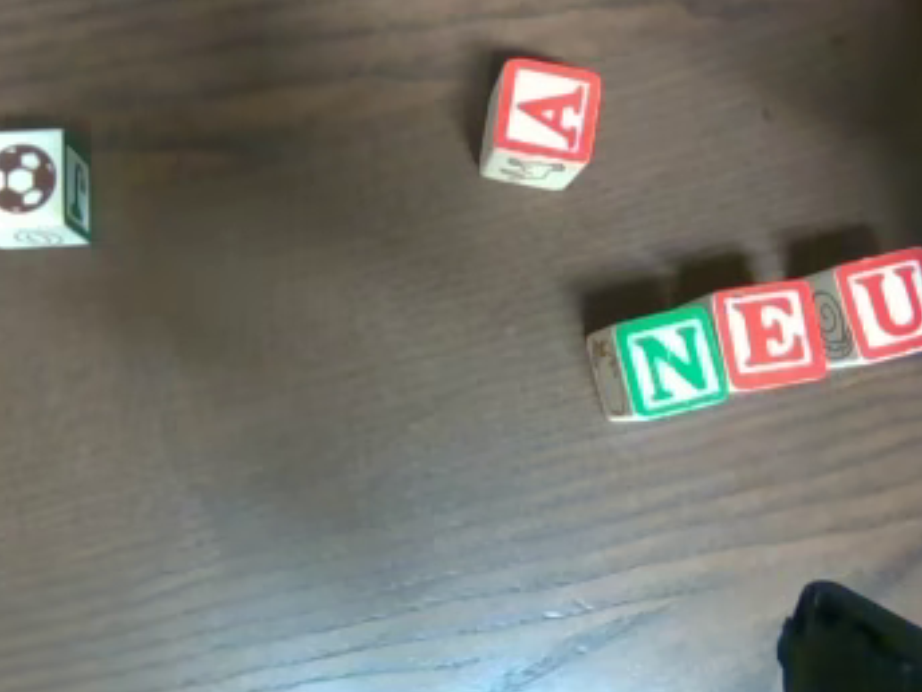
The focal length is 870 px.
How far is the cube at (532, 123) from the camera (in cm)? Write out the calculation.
Physical span ≈ 3.2 cm
Edge pixels: (487, 116), (593, 133)
Span in pixels = √((593 − 487)² + (133 − 116)²) = 107 px
Distance = focal length × physical span / span in pixels = 870 × 3.2 / 107 = 26.0 cm
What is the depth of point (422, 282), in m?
0.287
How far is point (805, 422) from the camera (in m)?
0.283
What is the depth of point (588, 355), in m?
0.285
